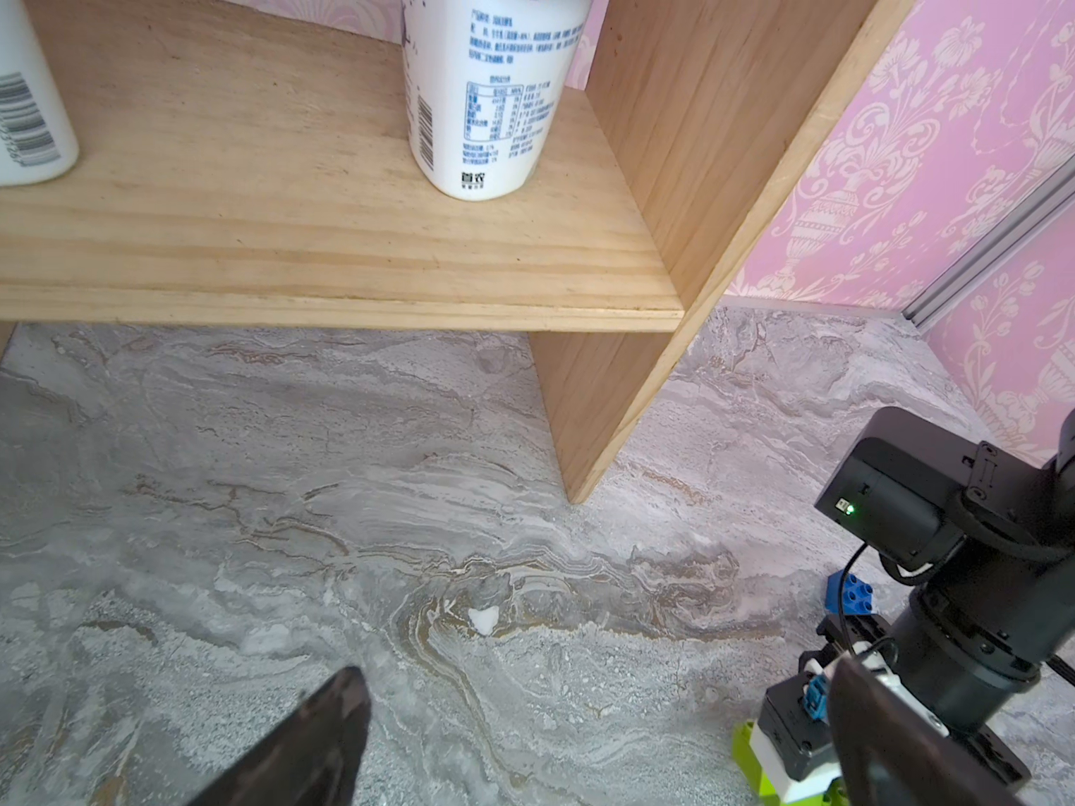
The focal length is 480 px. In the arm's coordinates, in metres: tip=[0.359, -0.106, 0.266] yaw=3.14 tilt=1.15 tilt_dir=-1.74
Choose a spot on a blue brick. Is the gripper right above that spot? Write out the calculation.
Blue brick: pixel (857, 591)
Where the gripper would land: (459, 763)
Error right in the image ≈ 0.327 m
Error up in the image ≈ 0.122 m
Image right, in the arm's axes = (cos(yaw), sin(yaw)) = (cos(3.14), sin(3.14)) = (-1.000, 0.002)
Image up, in the arm's axes = (-sin(yaw), cos(yaw)) = (-0.002, -1.000)
Move = error right × image right + error up × image up = 0.327 × (-1.000, 0.002) + 0.122 × (-0.002, -1.000) = (-0.327, -0.121) m
New position = tip + move = (0.359, -0.106) + (-0.327, -0.121) = (0.032, -0.227) m
Distance to move = √((-0.327)² + (-0.121)²) = 0.349 m
Lined up (within 0.02 m)? 0.349 ≥ 0.02, so no
